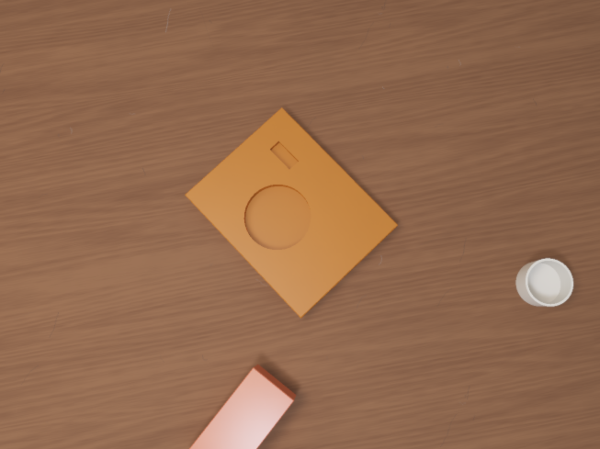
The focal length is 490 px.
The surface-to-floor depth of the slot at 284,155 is 3mm.
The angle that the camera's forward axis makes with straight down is 11 degrees.
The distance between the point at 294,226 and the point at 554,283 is 176mm.
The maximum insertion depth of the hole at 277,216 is 5mm.
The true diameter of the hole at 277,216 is 44mm.
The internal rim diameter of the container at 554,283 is 27mm.
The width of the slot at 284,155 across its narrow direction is 8mm.
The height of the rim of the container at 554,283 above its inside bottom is 14mm.
